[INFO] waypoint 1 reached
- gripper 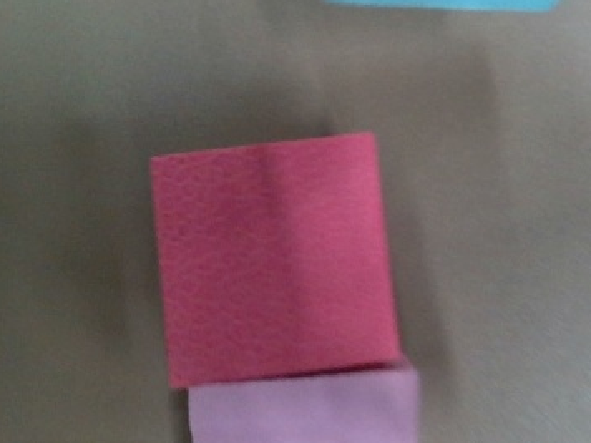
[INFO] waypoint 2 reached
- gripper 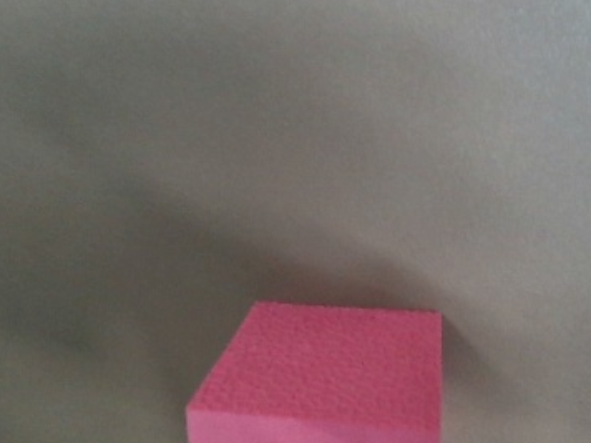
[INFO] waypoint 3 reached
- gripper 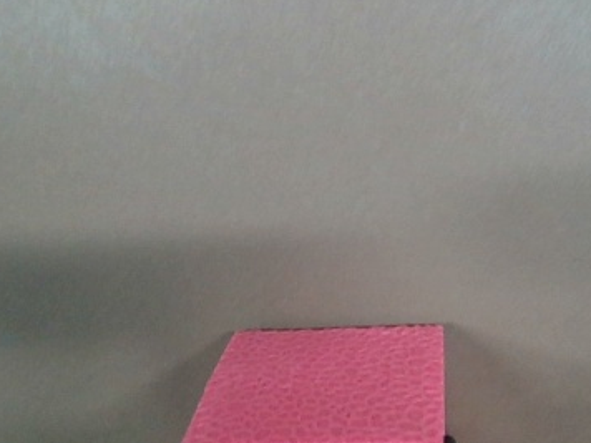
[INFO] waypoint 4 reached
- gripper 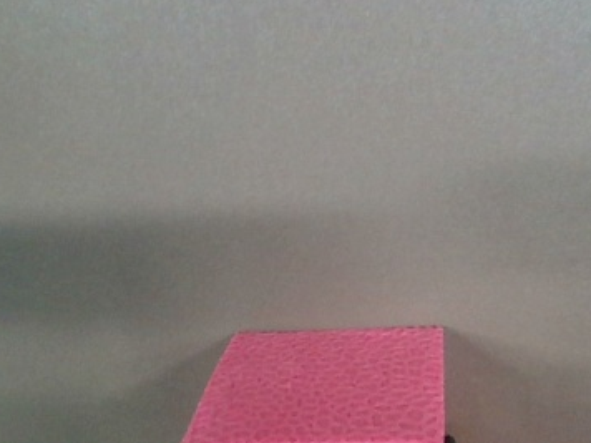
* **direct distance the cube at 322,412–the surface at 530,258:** 7.2 cm.
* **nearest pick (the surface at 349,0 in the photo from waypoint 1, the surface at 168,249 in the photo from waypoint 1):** The surface at 168,249 in the photo from waypoint 1.
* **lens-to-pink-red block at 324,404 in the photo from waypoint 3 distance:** 14.0 cm.
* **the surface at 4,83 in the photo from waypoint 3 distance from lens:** 18.7 cm.
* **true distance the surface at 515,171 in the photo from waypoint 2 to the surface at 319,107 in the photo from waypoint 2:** 5.7 cm.
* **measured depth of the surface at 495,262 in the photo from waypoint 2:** 18.2 cm.
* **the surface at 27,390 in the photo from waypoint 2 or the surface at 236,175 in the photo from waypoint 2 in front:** The surface at 236,175 in the photo from waypoint 2.
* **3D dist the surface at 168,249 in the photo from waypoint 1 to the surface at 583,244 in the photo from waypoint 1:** 13.9 cm.
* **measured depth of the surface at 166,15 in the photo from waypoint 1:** 24.4 cm.
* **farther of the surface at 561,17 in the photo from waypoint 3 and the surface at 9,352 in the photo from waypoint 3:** The surface at 9,352 in the photo from waypoint 3.
